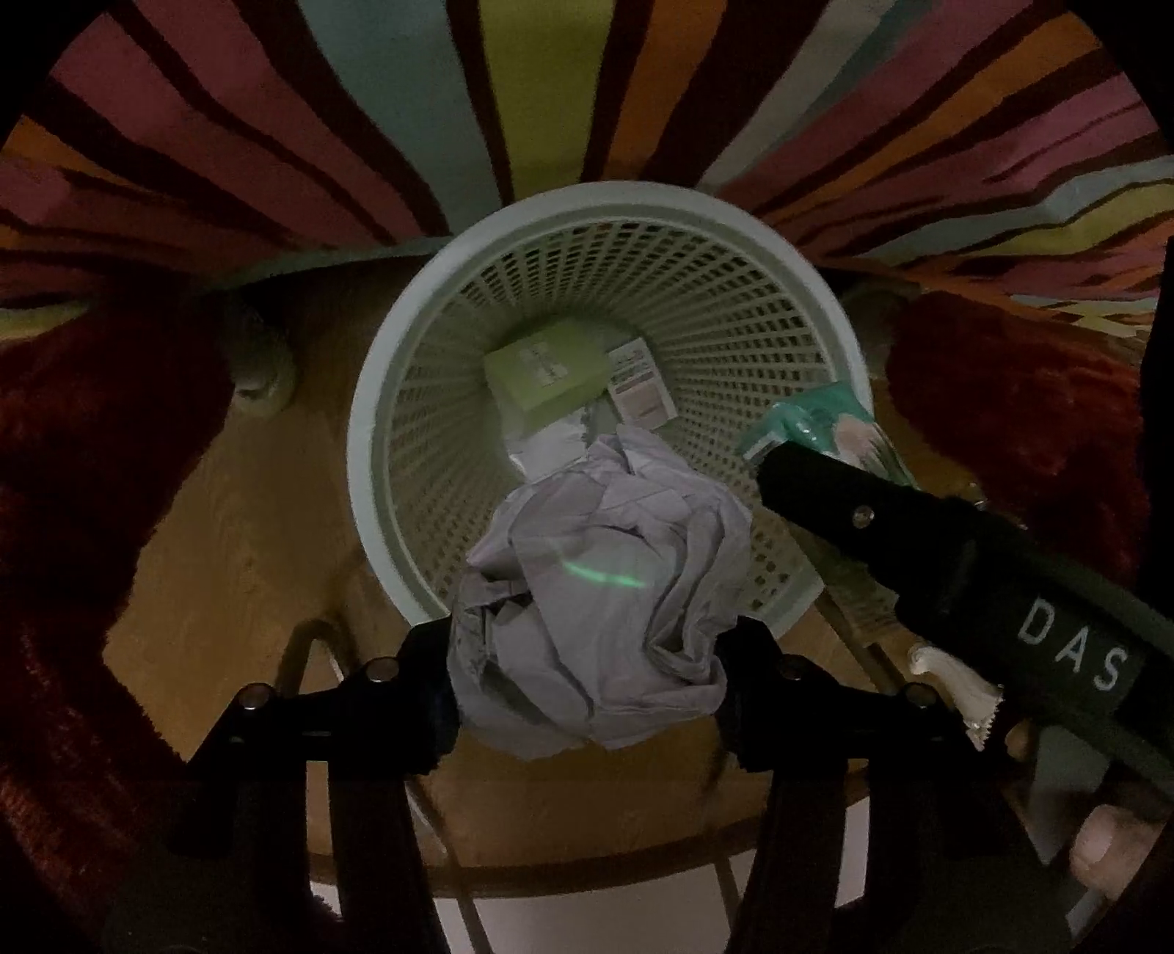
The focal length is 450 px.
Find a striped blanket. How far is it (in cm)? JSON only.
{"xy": [441, 111], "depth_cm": 9.7}
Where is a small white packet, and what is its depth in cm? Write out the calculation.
Position in the image: (643, 382)
Opposite edges: (612, 399), (661, 376)
Apparent size = sqrt((661 - 612)^2 + (399 - 376)^2) = 54 px
Real size ≈ 4.7 cm
Distance from the camera = focal length * real size / apparent size = 450 * 4.7 / 54 = 39.2 cm
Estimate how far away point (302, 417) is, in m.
0.367
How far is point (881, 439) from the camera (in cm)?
11.3
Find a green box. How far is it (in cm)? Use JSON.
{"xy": [544, 375], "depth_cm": 31.9}
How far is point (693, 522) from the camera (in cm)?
8.7
